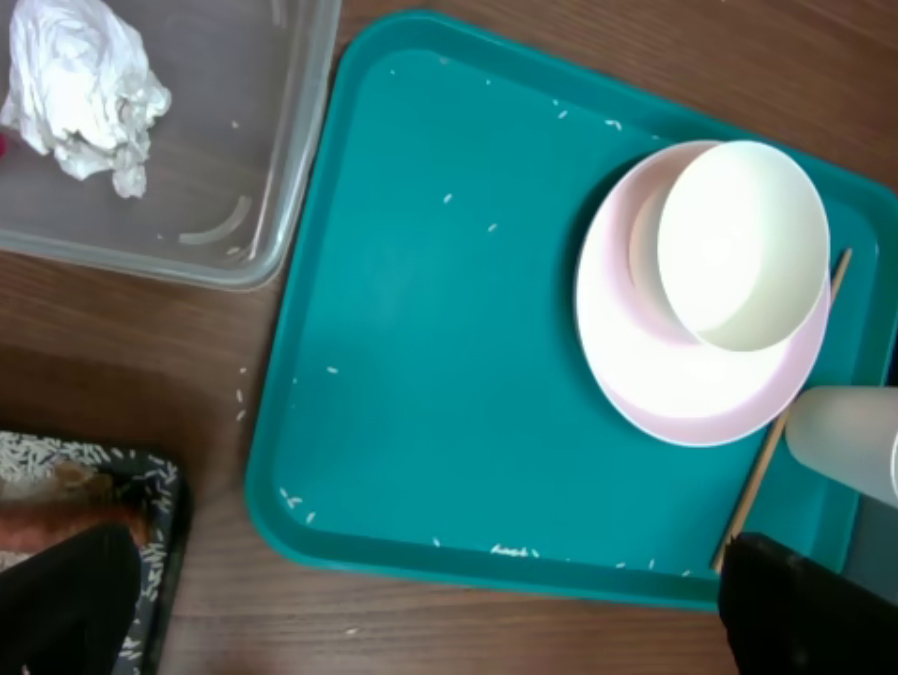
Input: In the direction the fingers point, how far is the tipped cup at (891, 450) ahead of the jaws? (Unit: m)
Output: 0.204
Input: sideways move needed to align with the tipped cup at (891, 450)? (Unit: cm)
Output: right 25.5
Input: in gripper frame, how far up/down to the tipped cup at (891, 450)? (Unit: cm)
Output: down 13.1
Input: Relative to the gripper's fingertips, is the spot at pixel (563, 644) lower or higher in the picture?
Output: lower
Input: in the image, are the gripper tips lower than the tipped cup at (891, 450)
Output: yes
